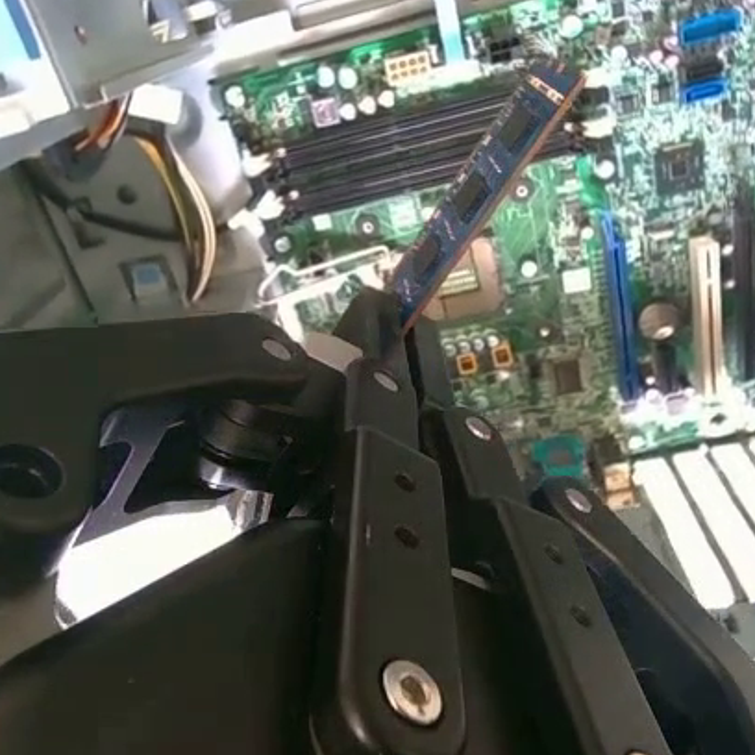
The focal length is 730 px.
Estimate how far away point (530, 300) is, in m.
0.370
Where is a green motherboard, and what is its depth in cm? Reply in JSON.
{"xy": [613, 324], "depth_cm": 37.0}
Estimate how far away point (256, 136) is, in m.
0.336
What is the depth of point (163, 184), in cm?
35.9
